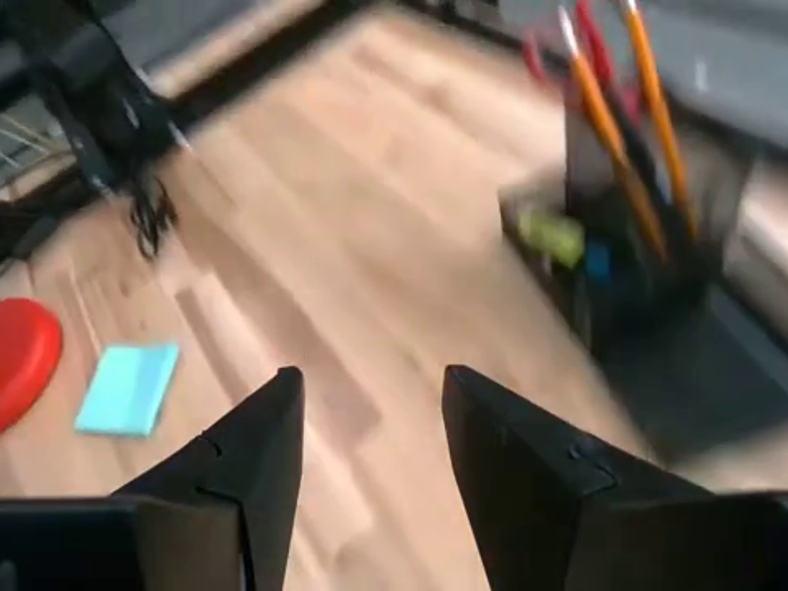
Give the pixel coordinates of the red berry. I can't find the red berry in this picture.
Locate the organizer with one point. x=649, y=215
